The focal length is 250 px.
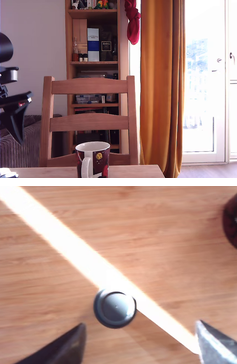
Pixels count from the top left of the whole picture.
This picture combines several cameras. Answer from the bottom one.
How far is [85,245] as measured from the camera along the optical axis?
0.24m

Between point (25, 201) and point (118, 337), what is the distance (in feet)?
0.51

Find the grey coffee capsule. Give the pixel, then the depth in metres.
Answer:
(114, 308), 0.202 metres

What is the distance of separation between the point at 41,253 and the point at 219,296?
184 mm

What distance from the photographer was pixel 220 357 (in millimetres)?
101

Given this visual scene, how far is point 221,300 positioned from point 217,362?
0.17 metres

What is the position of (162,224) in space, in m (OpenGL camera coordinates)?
(0.045, 0.052, -0.253)

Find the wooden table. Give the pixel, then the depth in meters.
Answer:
[172,223], 0.255 meters

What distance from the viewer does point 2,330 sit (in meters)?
0.23

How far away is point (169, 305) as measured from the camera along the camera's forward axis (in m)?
0.25

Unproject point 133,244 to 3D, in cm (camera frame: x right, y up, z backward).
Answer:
(1.5, 3.1, -24.9)

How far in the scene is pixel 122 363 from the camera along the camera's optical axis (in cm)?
24.1

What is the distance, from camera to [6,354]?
22.9cm

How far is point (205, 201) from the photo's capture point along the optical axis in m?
0.26

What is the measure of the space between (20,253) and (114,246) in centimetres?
8.7

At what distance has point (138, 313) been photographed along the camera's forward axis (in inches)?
9.67
